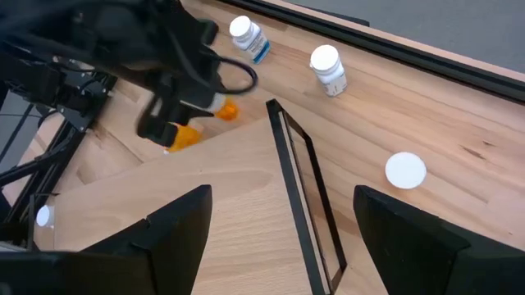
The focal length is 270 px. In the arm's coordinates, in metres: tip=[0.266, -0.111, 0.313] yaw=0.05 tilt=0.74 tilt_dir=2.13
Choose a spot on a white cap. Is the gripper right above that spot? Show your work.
White cap: at (405, 169)
Where the gripper would land: (357, 214)
Error right in the image ≈ 0.067 m
Error up in the image ≈ 0.052 m
Image right, in the arm's axes = (cos(yaw), sin(yaw)) = (cos(0.05), sin(0.05)) = (0.999, 0.050)
Image up, in the arm's axes = (-sin(yaw), cos(yaw)) = (-0.050, 0.999)
Move = error right * image right + error up * image up = 0.067 * (0.999, 0.050) + 0.052 * (-0.050, 0.999) = (0.064, 0.055) m
New position = tip + move = (0.266, -0.111) + (0.064, 0.055) = (0.330, -0.056) m
Distance to move = sqrt(0.064^2 + 0.055^2) = 0.084 m
Lined up (within 0.02 m)? 0.084 >= 0.02, so no
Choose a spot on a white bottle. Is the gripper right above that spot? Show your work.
White bottle: at (250, 40)
Where the gripper would land: (357, 214)
Error right in the image ≈ -0.142 m
Error up in the image ≈ 0.291 m
Image right, in the arm's axes = (cos(yaw), sin(yaw)) = (cos(0.05), sin(0.05)) = (0.999, 0.050)
Image up, in the arm's axes = (-sin(yaw), cos(yaw)) = (-0.050, 0.999)
Move = error right * image right + error up * image up = -0.142 * (0.999, 0.050) + 0.291 * (-0.050, 0.999) = (-0.156, 0.284) m
New position = tip + move = (0.266, -0.111) + (-0.156, 0.284) = (0.110, 0.173) m
Distance to move = sqrt((-0.156)^2 + 0.284^2) = 0.324 m
Lined up (within 0.02 m)? 0.324 >= 0.02, so no
